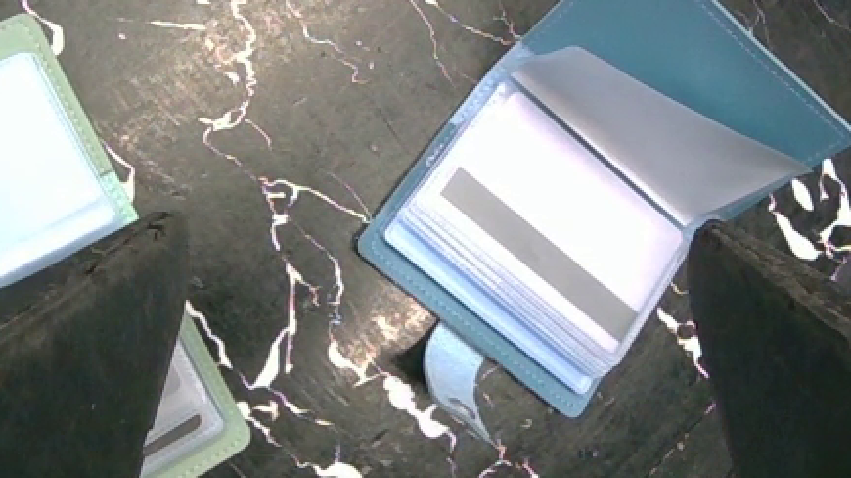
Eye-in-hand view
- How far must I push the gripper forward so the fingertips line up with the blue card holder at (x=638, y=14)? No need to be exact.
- 13 centimeters
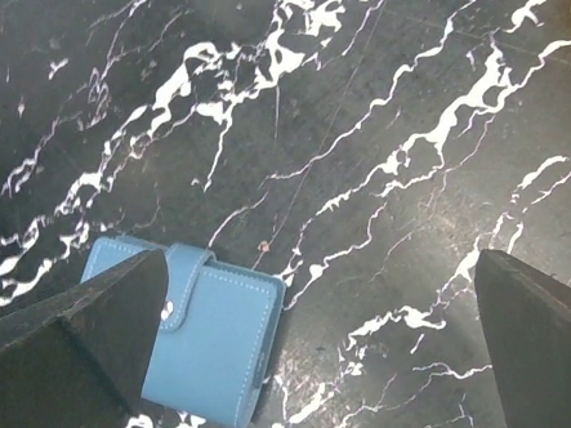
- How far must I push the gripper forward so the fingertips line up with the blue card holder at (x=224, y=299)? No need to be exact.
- 6 centimeters
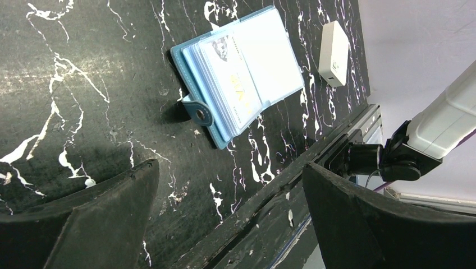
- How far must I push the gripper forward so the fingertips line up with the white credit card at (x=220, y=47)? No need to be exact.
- 13 centimeters
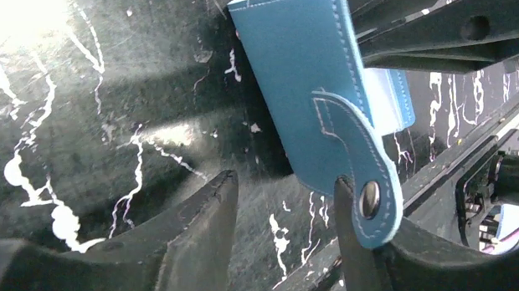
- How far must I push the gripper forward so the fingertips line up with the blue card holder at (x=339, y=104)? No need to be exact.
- 2 centimeters
